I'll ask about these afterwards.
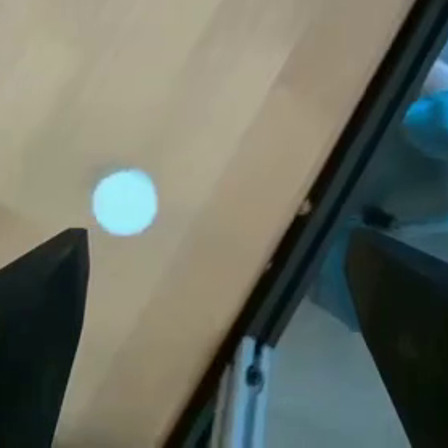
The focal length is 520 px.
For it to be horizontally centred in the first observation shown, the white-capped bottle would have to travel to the right.
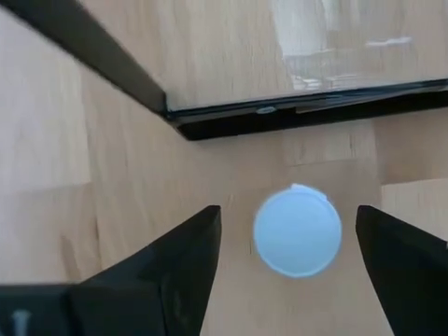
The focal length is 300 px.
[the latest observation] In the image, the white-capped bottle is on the right.
